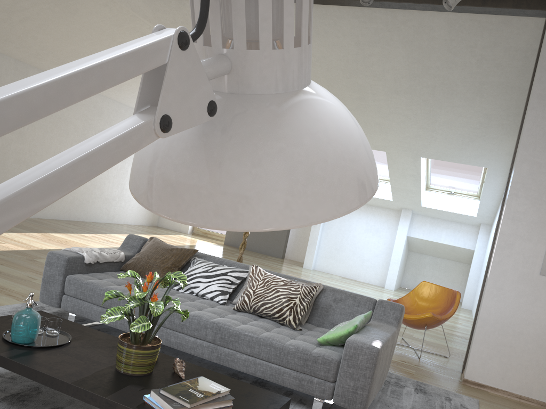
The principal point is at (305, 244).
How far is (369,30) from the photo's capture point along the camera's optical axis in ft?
18.2

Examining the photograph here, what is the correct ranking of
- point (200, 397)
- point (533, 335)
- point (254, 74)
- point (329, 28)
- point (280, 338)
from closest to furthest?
point (254, 74)
point (200, 397)
point (280, 338)
point (533, 335)
point (329, 28)

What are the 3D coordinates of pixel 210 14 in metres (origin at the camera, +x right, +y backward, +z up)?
(-0.05, -0.24, 0.12)

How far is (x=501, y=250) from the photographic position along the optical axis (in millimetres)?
4147

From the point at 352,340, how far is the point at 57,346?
154cm

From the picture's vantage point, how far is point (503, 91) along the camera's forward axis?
5781 millimetres

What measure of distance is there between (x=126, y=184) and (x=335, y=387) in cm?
1004

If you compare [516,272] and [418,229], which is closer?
[516,272]

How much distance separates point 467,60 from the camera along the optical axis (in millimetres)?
5504

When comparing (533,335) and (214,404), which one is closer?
(214,404)

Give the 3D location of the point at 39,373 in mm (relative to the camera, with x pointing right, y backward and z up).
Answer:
(-1113, -1976, -541)

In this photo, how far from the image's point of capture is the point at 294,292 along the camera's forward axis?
10.9 ft

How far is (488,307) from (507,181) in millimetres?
1209

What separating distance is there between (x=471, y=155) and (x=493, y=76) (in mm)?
1780

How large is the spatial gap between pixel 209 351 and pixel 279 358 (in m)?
0.49

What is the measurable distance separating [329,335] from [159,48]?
9.36ft

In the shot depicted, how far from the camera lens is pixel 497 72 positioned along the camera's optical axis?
5531 mm

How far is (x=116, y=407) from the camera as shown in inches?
72.7

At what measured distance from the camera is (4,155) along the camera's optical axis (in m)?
8.42

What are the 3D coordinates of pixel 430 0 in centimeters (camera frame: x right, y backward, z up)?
(123, -468, 241)

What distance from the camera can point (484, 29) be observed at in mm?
5020

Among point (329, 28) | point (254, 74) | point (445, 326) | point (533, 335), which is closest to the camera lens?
point (254, 74)

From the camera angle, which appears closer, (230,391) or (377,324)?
(230,391)
